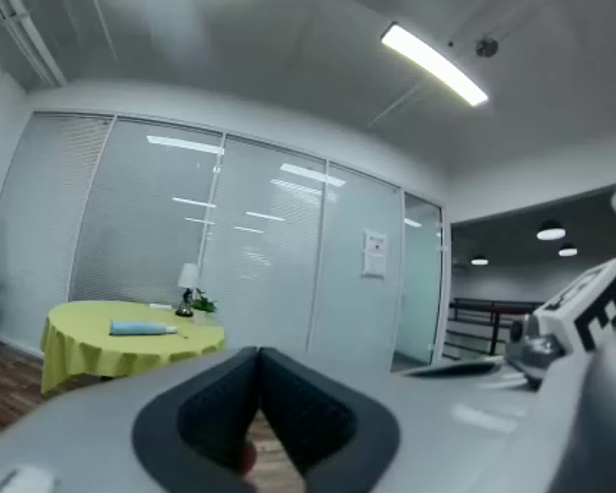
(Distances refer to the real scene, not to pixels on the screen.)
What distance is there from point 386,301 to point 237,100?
8.947 ft

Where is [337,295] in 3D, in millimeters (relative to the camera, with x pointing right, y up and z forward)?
(301, -487, 2198)

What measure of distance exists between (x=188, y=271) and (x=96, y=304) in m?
0.68

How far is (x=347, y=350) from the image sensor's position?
2208mm

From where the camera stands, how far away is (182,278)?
4.375 feet

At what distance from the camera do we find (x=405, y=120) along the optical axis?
10.009 ft

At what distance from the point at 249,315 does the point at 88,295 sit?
1392 mm

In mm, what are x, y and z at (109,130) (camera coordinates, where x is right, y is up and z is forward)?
(-1755, 1092, 1309)

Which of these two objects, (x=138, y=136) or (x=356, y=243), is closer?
(x=138, y=136)

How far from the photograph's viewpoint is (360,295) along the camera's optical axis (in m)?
2.33

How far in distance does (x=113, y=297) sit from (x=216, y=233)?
40.53 inches

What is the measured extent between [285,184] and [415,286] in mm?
2082

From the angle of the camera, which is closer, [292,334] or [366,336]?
[292,334]

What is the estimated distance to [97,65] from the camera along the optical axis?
47.79 inches

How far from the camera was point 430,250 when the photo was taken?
3.01 m

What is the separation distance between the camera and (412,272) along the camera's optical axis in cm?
278.6

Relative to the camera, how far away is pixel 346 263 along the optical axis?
2.28m

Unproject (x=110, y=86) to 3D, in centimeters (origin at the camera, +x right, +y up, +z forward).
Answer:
(-189.6, 168.5, 130.5)

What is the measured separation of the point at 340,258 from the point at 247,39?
268.7 centimetres

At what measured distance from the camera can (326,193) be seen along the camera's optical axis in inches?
88.81
